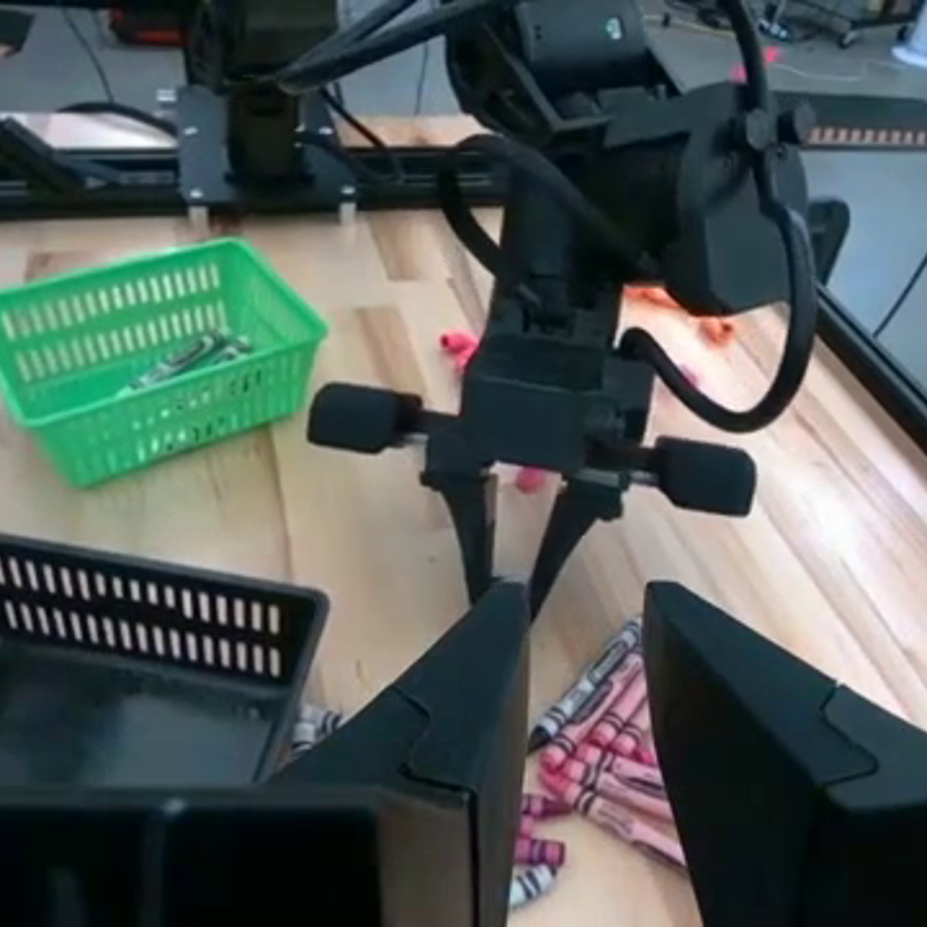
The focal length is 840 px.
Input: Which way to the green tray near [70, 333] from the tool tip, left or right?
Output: left
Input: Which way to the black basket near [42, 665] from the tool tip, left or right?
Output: left
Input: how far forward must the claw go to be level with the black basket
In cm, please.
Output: about 19 cm
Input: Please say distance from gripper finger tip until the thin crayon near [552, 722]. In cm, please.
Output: about 25 cm
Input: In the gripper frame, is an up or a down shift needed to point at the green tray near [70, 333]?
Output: down
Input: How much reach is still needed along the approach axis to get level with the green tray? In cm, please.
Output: about 36 cm
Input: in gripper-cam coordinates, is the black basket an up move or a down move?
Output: down
